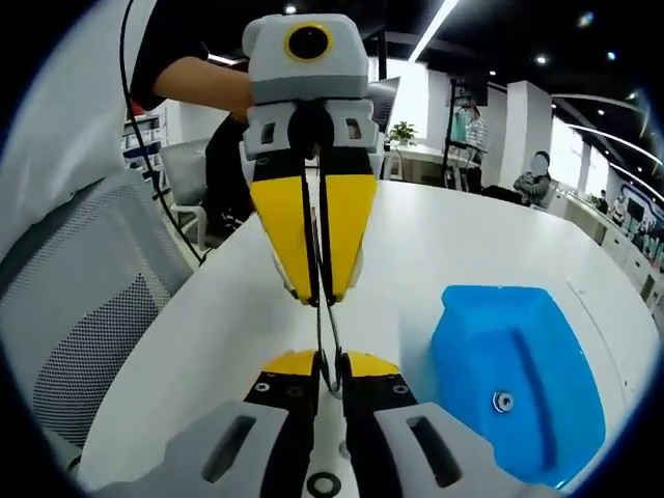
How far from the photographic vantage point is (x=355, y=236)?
0.237 ft

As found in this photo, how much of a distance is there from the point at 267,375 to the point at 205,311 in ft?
0.464

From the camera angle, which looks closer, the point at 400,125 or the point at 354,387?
the point at 354,387

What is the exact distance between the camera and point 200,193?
1.005 meters

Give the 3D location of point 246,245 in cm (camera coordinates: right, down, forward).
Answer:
(-12.0, -1.1, 28.7)

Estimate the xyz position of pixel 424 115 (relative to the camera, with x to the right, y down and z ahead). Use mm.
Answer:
(1713, -2575, 3246)

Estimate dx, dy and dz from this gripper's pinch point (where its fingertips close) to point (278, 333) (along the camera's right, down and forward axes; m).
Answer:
(-0.049, 0.004, 0.042)

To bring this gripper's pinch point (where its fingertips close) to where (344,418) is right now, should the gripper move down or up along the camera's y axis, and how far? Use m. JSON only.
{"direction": "down", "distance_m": 0.042}

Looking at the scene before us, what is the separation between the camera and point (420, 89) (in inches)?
118.04

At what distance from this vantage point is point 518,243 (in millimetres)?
310

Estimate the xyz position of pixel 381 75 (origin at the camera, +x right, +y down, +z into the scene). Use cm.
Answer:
(19.0, -70.5, 63.9)

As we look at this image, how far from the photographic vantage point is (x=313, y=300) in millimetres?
66

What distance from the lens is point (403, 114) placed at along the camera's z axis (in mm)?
3331

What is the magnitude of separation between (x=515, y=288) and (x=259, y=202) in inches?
7.61

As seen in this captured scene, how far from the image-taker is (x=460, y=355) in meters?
0.103

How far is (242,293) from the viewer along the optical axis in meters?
0.207

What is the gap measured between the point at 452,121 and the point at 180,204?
1991 mm

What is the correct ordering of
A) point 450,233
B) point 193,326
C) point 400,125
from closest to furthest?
point 193,326, point 450,233, point 400,125

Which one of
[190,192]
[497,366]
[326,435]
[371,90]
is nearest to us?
[326,435]

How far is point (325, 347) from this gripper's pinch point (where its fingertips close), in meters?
0.035

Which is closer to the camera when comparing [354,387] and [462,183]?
[354,387]

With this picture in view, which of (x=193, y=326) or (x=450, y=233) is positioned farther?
(x=450, y=233)

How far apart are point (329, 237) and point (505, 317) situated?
0.182m

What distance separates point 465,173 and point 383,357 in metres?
2.313

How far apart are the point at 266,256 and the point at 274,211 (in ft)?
0.659

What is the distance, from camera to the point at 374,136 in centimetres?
10.0

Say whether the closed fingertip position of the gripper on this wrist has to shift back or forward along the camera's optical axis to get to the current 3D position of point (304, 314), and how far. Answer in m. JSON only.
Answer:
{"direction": "forward", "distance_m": 0.061}
